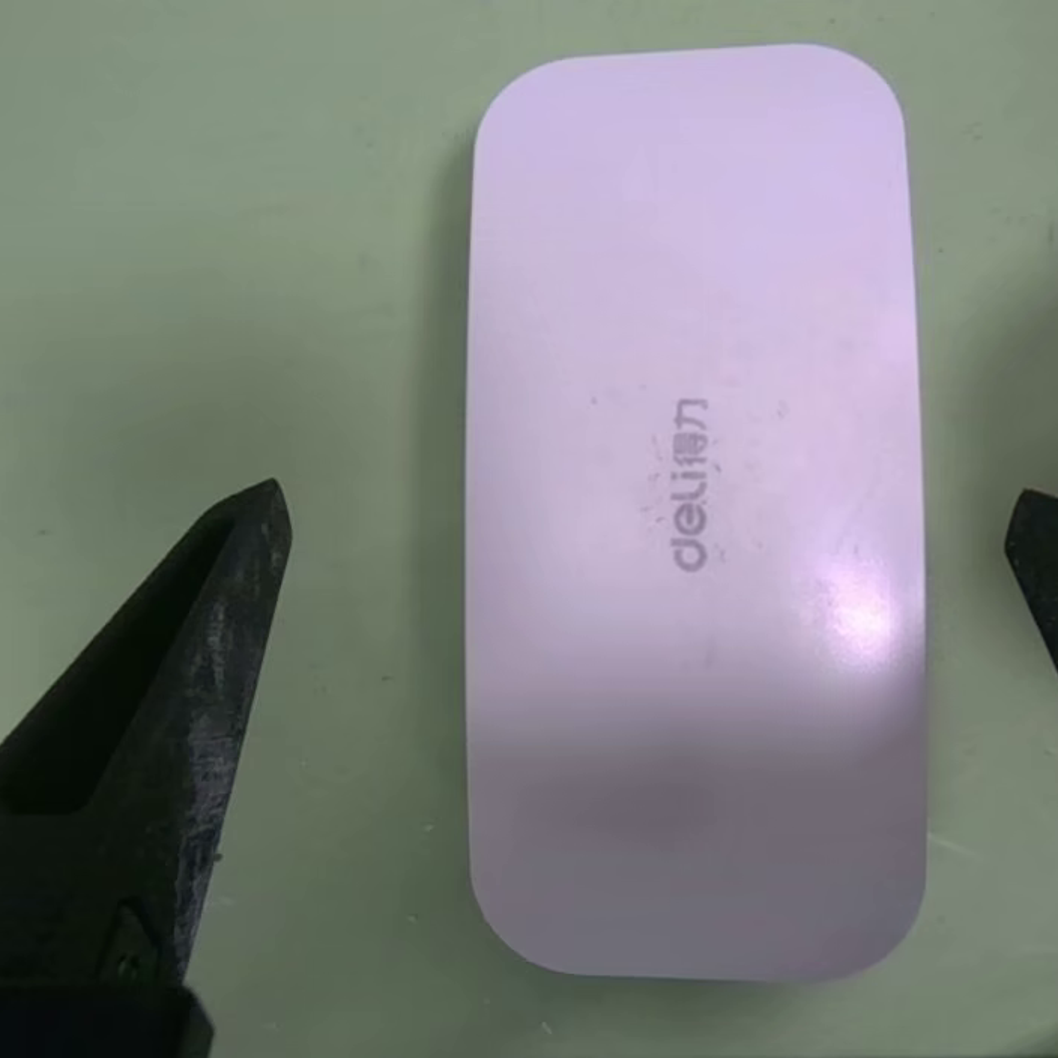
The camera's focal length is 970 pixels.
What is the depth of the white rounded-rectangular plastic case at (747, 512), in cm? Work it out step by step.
True size ≈ 5.9 cm
Endpoints: (466, 516), (922, 510)
Apparent size = √((922 − 466)² + (516 − 510)²) = 456 px
Distance from the camera = focal length × true size / apparent size = 970 × 5.9 / 456 = 12.6 cm
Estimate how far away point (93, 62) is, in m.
0.175
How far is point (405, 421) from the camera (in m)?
0.164
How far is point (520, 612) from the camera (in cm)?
12.8
